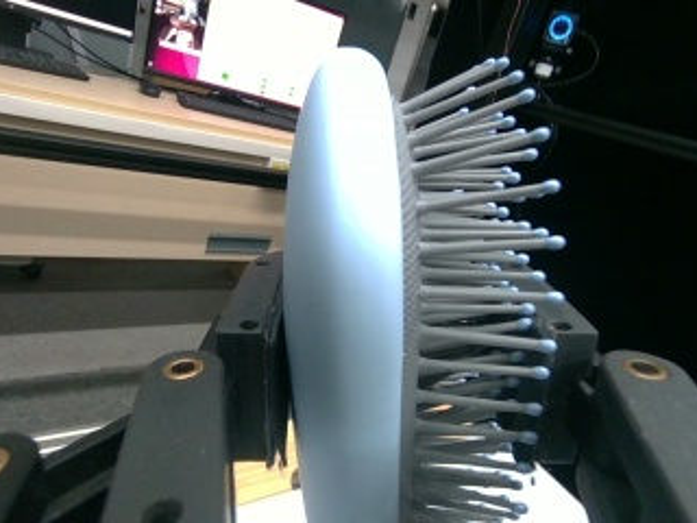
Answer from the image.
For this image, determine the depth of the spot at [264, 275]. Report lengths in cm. 10.3 cm
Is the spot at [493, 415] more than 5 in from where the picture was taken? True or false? false
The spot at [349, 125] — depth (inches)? 3.0 in
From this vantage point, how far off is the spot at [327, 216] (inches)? 2.8 in
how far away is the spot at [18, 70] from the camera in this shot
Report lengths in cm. 111.4 cm
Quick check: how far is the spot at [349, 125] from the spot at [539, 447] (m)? 0.065 m
